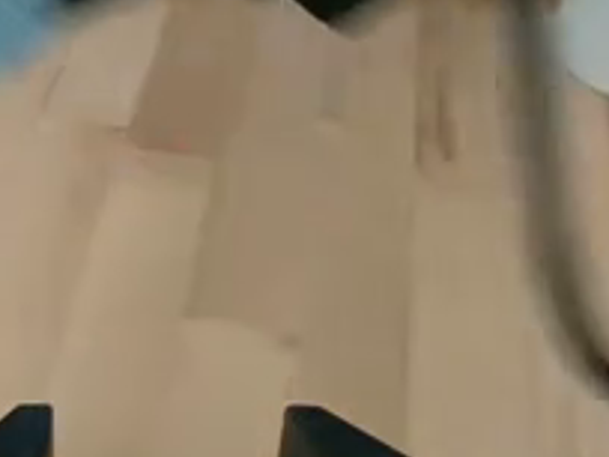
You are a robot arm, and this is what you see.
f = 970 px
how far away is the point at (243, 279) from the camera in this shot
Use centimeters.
That's 44.2 centimeters.

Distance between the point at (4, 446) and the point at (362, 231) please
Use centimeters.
Just about 39.2 centimeters.

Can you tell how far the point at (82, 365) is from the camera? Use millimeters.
That's 395 millimeters.

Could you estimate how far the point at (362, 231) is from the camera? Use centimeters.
Around 47.5 centimeters.

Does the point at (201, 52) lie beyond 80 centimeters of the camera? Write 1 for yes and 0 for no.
0

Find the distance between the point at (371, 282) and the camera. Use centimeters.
Approximately 45.3 centimeters.

